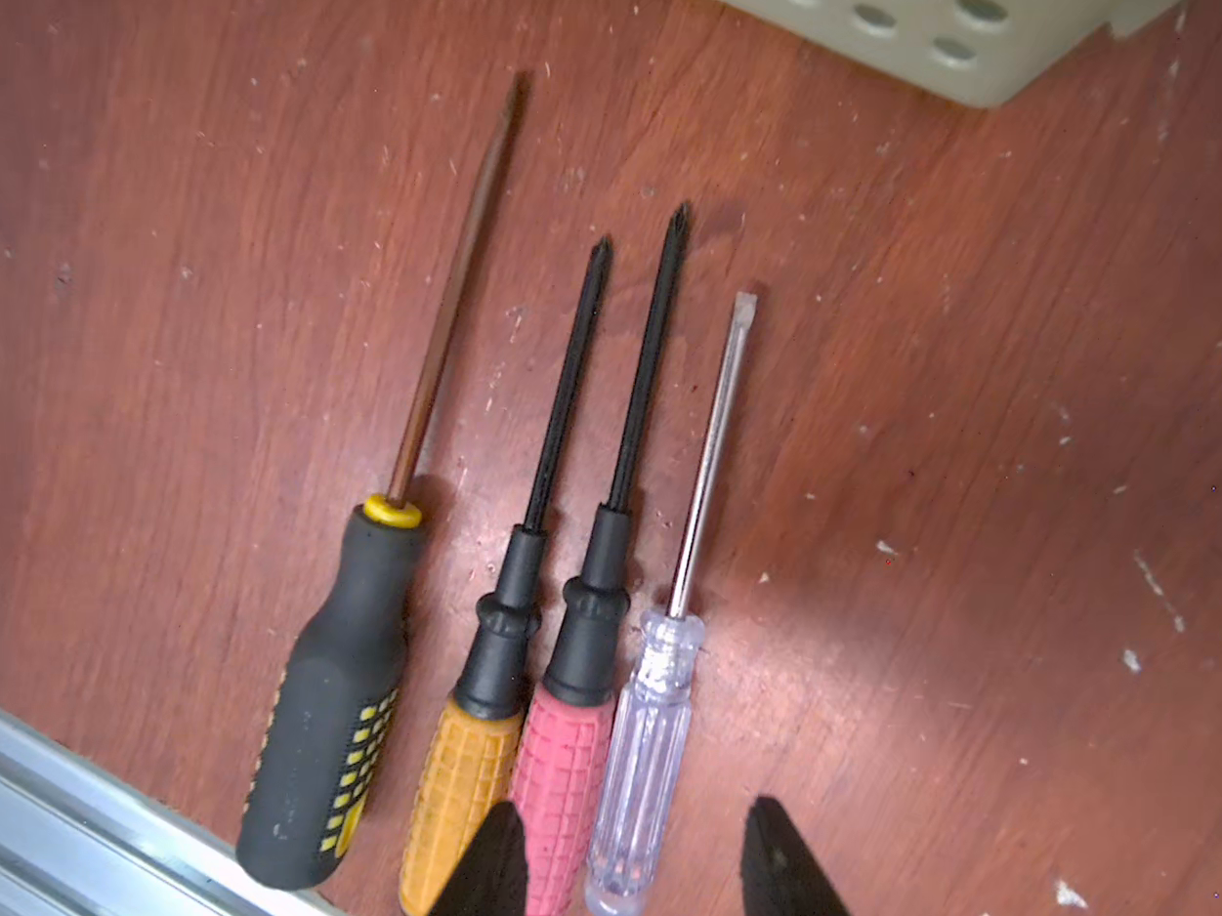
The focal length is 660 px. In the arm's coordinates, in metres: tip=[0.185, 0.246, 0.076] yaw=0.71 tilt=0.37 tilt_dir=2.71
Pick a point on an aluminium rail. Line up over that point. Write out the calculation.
Aluminium rail: at (39, 806)
Spot straight below the gripper: (694, 667)
Offset right in the picture ≈ -0.206 m
Offset up in the picture ≈ -0.063 m
Picture right, in the arm's axes = (cos(yaw), sin(yaw)) = (cos(0.71), sin(0.71)) = (0.758, 0.652)
Picture up, in the arm's axes = (-sin(yaw), cos(yaw)) = (-0.652, 0.758)
Move = offset right × picture right + offset up × picture up = -0.206 × (0.758, 0.652) + (-0.063) × (-0.652, 0.758) = (-0.115, -0.182) m
Goal = tip + move = (0.185, 0.246) + (-0.115, -0.182) = (0.070, 0.064) m
Distance to move = √((-0.115)² + (-0.182)²) = 0.215 m
Lined up already (within 0.02 m)? 0.215 ≥ 0.02, so no
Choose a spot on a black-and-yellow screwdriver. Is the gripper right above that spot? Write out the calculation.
Black-and-yellow screwdriver: at (327, 713)
Spot straight below the gripper: (694, 667)
Offset right in the picture ≈ -0.085 m
Offset up in the picture ≈ -0.011 m
Picture right, in the arm's axes = (cos(yaw), sin(yaw)) = (cos(0.71), sin(0.71)) = (0.758, 0.652)
Picture up, in the arm's axes = (-sin(yaw), cos(yaw)) = (-0.652, 0.758)
Move = offset right × picture right + offset up × picture up = -0.085 × (0.758, 0.652) + (-0.011) × (-0.652, 0.758) = (-0.057, -0.064) m
Goal = tip + move = (0.185, 0.246) + (-0.057, -0.064) = (0.128, 0.182) m
Distance to move = √((-0.057)² + (-0.064)²) = 0.086 m
Lined up (within 0.02 m)? 0.086 ≥ 0.02, so no
